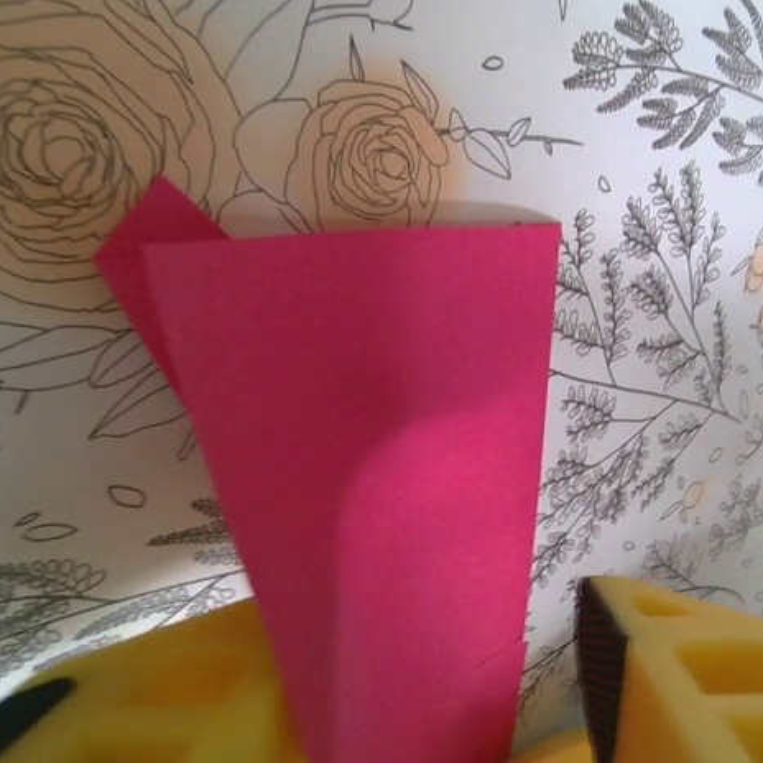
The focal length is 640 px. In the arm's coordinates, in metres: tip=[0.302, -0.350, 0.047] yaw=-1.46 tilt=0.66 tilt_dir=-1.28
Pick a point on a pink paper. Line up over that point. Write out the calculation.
Pink paper: at (359, 375)
Going straight down, the gripper lands at: (358, 513)
Gap right in the picture ≈ -0.002 m
Gap up in the picture ≈ 0.029 m
Picture right, in the arm's axes = (cos(yaw), sin(yaw)) = (cos(-1.46), sin(-1.46)) = (0.111, -0.994)
Picture up, in the arm's axes = (-sin(yaw), cos(yaw)) = (0.994, 0.111)
Move = gap right × picture right + gap up × picture up = -0.002 × (0.111, -0.994) + 0.029 × (0.994, 0.111) = (0.029, 0.005) m
Goal = tip + move = (0.302, -0.350) + (0.029, 0.005) = (0.331, -0.345) m
Distance to move = √(0.029² + 0.005²) = 0.029 m
Lined up already (within 0.02 m)? 0.029 ≥ 0.02, so no
